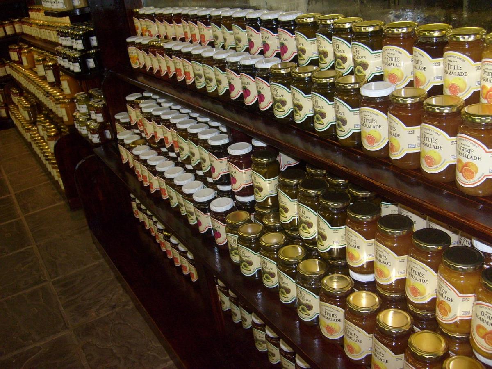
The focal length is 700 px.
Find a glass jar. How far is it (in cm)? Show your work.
Pixel: (440, 137)
Edges: (436, 180), (445, 95)
Size in the image = sqrt((445 - 436)^2 + (180 - 95)^2) = 85 px
Physical size ≈ 13.8 cm
Distance from the camera = focal length * physical size / size in the image = 700 * 13.8 / 85 = 113.6 cm
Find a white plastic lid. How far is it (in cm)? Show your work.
Pixel: (377, 89)
Edges: (361, 90), (394, 87)
Size in the image = sqrt((394 - 361)^2 + (90 - 87)^2) = 33 px
Physical size ≈ 5.8 cm
Distance from the camera = focal length * physical size / size in the image = 700 * 5.8 / 33 = 123.0 cm
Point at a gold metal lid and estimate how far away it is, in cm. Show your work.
Pixel: (463, 258)
Edges: (442, 256), (483, 261)
Size in the image = sqrt((483 - 442)^2 + (261 - 256)^2) = 41 px
Physical size ≈ 6.7 cm
Distance from the camera = focal length * physical size / size in the image = 700 * 6.7 / 41 = 114.4 cm
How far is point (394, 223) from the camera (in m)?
1.263
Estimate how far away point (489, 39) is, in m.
1.069
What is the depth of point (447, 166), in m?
1.140
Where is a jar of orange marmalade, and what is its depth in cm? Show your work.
Pixel: (457, 288)
Edges: (451, 332), (464, 246)
Size in the image = sqrt((464 - 451)^2 + (332 - 246)^2) = 87 px
Physical size ≈ 14.4 cm
Distance from the camera = focal length * physical size / size in the image = 700 * 14.4 / 87 = 115.9 cm
